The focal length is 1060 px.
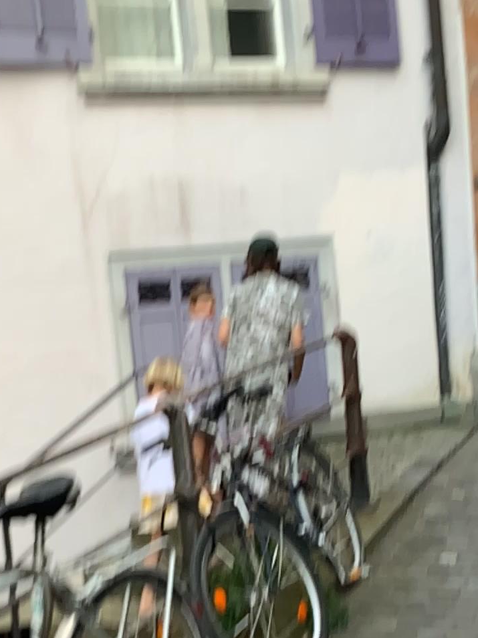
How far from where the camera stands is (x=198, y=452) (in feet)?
12.0

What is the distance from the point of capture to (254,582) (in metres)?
3.80

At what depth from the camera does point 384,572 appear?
4.70 metres

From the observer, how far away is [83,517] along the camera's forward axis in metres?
2.64

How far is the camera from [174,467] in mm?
3563
